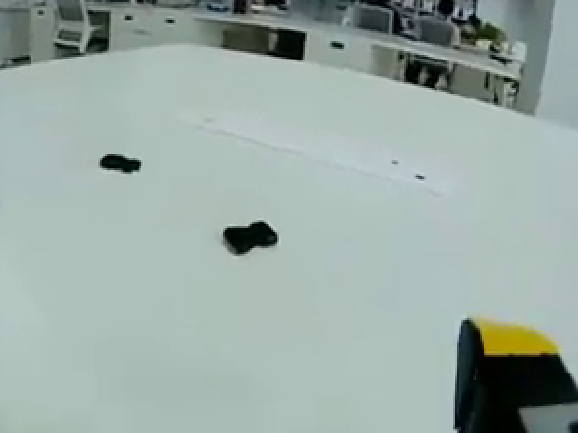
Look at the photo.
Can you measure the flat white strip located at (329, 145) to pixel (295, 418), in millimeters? 335 mm.
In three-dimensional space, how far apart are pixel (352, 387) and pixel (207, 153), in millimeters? 268 mm.
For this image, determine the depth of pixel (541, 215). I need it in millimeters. 354 mm.
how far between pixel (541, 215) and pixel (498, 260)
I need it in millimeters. 127 mm.
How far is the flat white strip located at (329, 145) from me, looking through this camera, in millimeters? 444 mm.
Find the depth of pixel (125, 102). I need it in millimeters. 495 mm.
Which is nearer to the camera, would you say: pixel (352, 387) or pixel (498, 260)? Pixel (352, 387).
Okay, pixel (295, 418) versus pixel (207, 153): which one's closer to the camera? Pixel (295, 418).
